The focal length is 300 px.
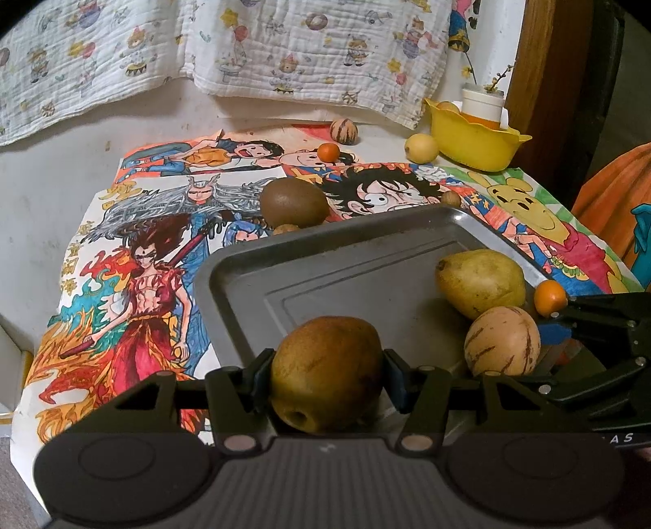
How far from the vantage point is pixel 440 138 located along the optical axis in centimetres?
50.2

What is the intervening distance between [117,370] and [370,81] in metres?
0.56

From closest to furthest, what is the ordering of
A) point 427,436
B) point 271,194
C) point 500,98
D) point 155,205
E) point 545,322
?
point 427,436 → point 545,322 → point 271,194 → point 155,205 → point 500,98

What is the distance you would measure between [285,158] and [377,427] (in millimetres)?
399

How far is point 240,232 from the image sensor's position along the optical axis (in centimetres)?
27.6

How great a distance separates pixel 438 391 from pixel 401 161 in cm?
46.6

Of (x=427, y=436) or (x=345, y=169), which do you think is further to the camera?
(x=345, y=169)

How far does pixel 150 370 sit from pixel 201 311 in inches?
2.08

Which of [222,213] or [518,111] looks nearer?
[222,213]

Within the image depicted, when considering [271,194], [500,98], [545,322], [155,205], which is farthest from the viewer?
[500,98]

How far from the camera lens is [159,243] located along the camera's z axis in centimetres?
24.1

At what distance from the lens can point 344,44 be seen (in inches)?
15.52

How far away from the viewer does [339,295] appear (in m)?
0.22

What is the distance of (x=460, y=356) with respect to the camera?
0.19m

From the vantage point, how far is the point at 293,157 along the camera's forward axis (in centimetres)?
43.7

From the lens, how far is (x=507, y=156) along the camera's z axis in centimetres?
46.4

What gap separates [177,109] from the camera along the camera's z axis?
0.40 m

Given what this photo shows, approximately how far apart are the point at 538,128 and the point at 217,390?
2.478ft

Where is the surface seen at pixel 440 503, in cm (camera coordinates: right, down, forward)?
(2.0, 3.9, 4.0)

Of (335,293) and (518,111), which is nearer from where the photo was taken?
(335,293)

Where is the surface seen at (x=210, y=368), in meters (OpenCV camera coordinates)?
(-0.074, 0.054, 0.172)

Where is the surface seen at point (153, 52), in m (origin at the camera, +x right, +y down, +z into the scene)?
(-0.260, -0.339, 0.288)

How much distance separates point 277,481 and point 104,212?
1.112 feet
